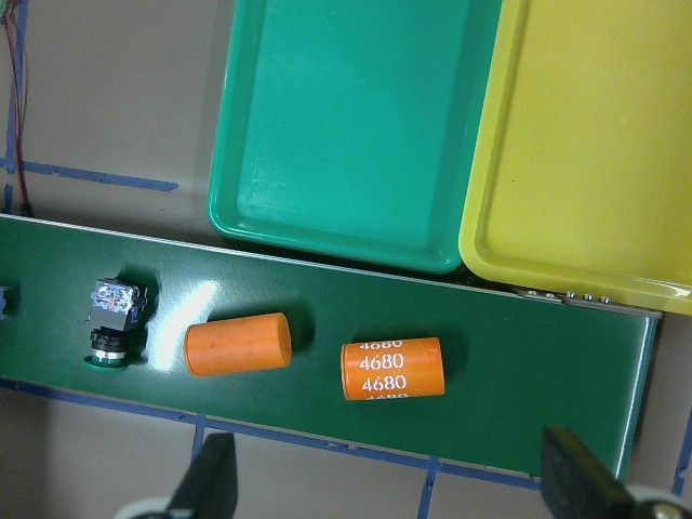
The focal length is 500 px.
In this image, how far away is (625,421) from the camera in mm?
418

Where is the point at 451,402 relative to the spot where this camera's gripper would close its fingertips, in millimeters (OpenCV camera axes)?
(77, 65, 271)

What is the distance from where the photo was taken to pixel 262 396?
446mm

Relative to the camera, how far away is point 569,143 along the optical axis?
46.8 centimetres

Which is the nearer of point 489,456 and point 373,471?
point 489,456

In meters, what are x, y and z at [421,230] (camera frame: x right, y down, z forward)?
(0.071, -0.028, 0.489)

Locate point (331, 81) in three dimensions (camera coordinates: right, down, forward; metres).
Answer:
(-0.016, -0.172, 0.485)

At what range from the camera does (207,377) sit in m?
0.449

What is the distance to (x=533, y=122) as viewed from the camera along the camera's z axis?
0.469m

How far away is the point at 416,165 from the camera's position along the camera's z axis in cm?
48.4

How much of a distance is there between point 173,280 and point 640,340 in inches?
15.69

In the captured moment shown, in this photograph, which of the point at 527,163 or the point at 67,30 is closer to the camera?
the point at 527,163

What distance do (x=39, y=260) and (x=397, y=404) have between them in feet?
1.129

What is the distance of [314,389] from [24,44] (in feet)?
1.503

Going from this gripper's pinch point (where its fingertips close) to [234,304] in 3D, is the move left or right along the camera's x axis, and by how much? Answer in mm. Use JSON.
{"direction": "left", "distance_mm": 112}

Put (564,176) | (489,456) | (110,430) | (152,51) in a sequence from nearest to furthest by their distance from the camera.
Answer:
1. (489,456)
2. (564,176)
3. (152,51)
4. (110,430)

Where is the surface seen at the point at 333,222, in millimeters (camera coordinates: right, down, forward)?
(-14, -37, 497)

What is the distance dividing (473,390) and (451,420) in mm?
32

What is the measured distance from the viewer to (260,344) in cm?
41.4

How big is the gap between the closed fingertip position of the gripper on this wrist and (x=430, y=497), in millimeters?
405

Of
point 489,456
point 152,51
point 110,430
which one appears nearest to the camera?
point 489,456

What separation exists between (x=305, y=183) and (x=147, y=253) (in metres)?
0.160

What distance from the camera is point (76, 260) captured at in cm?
44.8

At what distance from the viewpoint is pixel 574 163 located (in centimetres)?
47.0

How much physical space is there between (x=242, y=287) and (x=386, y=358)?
13.9 cm

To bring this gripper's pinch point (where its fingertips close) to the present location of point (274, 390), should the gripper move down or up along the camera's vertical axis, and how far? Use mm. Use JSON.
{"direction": "down", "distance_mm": 58}

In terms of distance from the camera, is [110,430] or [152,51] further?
[110,430]
